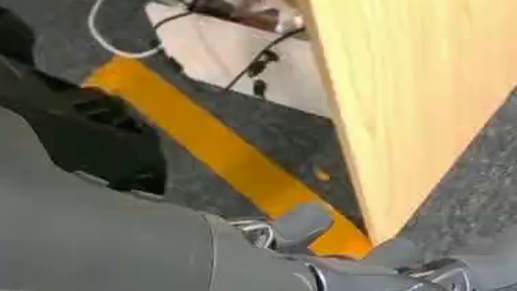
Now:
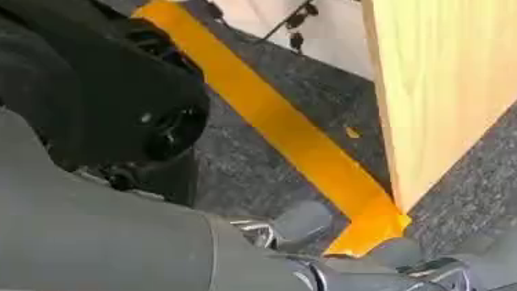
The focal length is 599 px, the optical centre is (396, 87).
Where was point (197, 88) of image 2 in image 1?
[155, 152]
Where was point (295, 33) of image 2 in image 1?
[258, 80]
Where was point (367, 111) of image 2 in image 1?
[336, 151]
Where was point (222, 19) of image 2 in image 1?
[183, 73]
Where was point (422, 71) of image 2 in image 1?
[382, 108]
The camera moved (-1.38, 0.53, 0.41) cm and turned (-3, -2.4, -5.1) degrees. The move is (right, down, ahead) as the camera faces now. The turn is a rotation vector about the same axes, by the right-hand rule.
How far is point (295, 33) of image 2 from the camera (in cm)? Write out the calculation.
Match in image 1: (258, 80)
Lens distortion: small
Without the rotation = (258, 80) rotated by (3, 2.4, 5.1) degrees = (286, 38)
Parallax in x = 286 − 295 = -9 px, too small to triangulate
Depth by eye ≈ 78.5 cm
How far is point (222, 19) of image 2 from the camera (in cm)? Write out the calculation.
Match in image 1: (183, 73)
Lens distortion: small
Without the rotation = (183, 73) rotated by (3, 2.4, 5.1) degrees = (214, 24)
Parallax in x = 214 − 222 = -8 px, too small to triangulate
Depth by eye ≈ 85.0 cm
